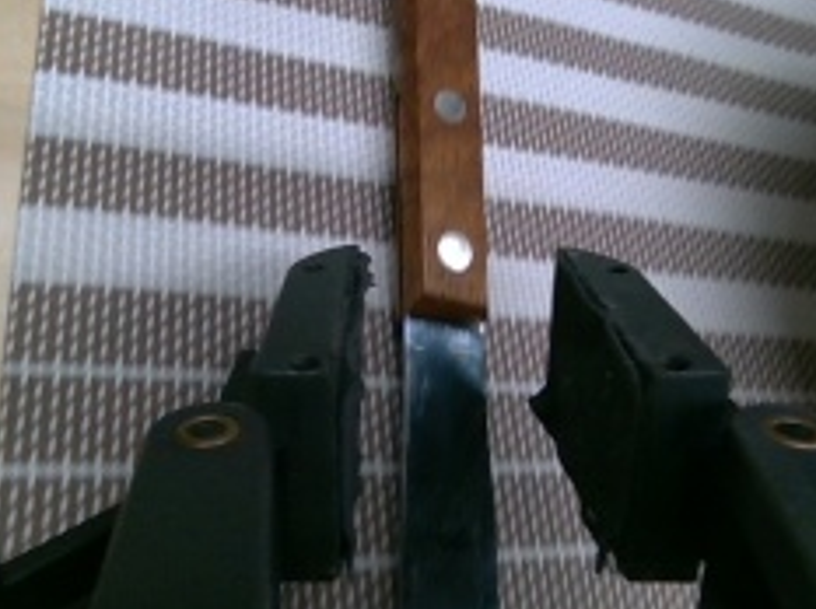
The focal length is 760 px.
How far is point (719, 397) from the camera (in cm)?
7.2
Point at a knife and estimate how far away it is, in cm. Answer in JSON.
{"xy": [450, 565], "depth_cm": 9.8}
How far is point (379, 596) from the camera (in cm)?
10.1
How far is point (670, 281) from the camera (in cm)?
14.5
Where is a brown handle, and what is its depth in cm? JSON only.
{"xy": [439, 134], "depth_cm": 12.5}
